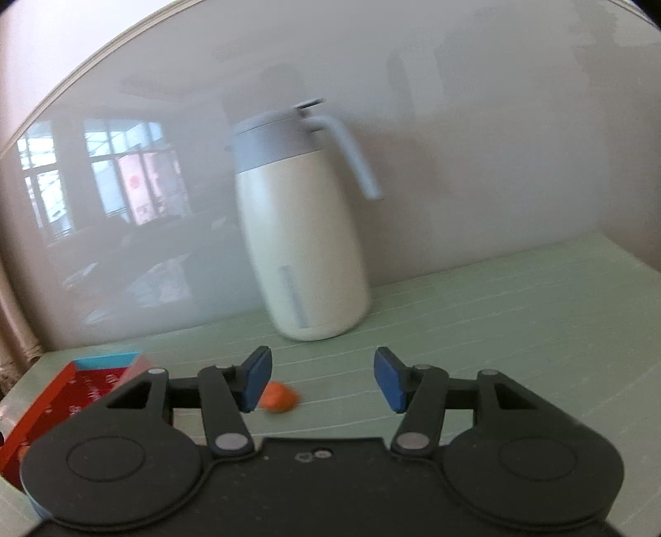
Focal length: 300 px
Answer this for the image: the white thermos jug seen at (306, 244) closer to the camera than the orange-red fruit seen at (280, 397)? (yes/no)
No.
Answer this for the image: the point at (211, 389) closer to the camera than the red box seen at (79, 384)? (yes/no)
Yes.
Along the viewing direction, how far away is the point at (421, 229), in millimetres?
435 millimetres.
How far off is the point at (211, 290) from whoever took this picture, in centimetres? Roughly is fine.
49 centimetres.
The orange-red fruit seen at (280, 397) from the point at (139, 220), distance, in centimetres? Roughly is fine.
39 centimetres.
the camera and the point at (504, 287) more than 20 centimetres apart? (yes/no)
Yes.
